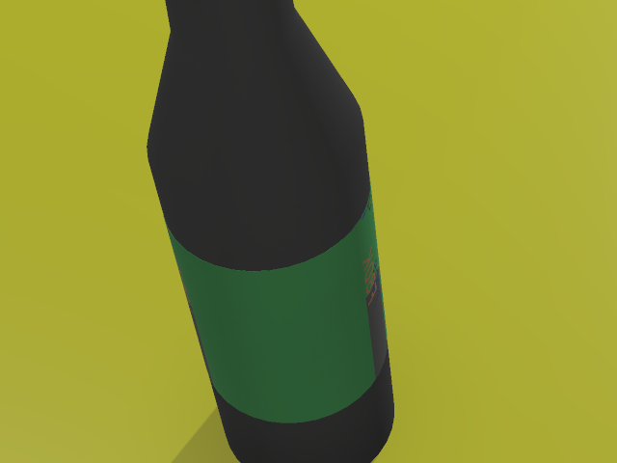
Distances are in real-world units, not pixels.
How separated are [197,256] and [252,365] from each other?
0.047 meters

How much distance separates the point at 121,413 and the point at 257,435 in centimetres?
6.9

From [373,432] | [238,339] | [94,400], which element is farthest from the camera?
[94,400]

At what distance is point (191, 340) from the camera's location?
0.504 meters

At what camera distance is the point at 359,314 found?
1.328 feet

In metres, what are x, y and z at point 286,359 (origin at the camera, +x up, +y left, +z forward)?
(-0.038, 0.006, 0.402)

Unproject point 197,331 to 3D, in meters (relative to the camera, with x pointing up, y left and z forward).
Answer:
(-0.031, 0.034, 0.421)

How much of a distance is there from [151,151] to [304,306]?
6.2 cm

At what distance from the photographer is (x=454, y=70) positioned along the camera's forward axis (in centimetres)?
58.5

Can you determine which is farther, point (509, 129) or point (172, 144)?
point (509, 129)

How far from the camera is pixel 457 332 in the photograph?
49.4cm

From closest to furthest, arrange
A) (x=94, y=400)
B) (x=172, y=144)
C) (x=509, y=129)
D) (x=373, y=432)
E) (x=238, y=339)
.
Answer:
(x=172, y=144)
(x=238, y=339)
(x=373, y=432)
(x=94, y=400)
(x=509, y=129)

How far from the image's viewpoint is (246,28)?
1.074 feet

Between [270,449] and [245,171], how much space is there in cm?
12.8

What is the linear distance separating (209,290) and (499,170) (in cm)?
19.3

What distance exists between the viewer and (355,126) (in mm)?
366

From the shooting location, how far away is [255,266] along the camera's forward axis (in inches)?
14.59

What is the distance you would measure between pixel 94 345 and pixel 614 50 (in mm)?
253

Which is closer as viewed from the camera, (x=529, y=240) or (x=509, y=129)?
(x=529, y=240)

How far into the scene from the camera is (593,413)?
465 mm

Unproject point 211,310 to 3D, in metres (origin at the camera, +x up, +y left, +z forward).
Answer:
(-0.023, 0.028, 0.395)

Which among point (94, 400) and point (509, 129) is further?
point (509, 129)

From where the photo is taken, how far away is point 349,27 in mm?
611
